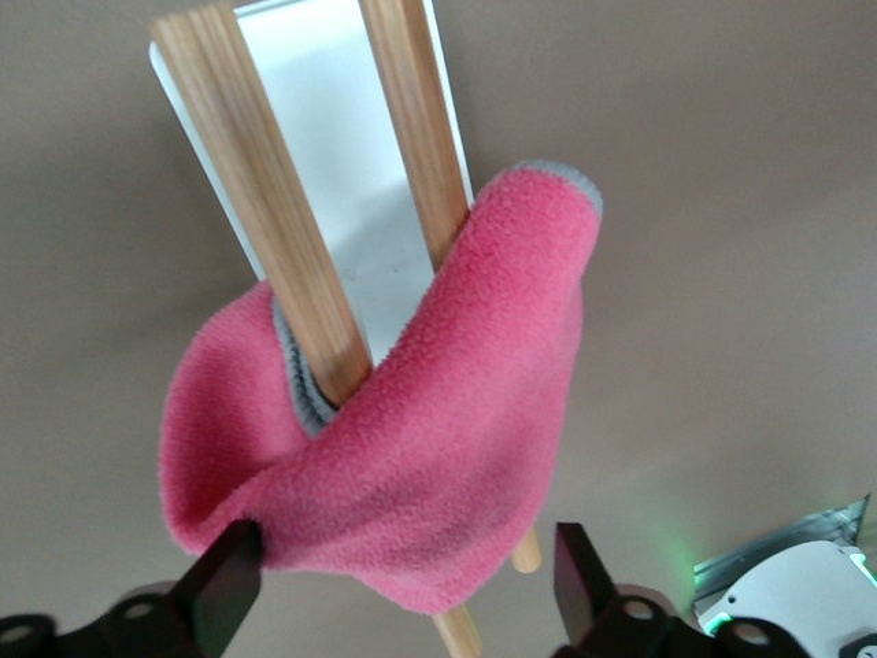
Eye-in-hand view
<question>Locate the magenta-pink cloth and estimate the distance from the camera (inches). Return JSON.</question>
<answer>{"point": [426, 439], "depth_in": 5.4}</answer>
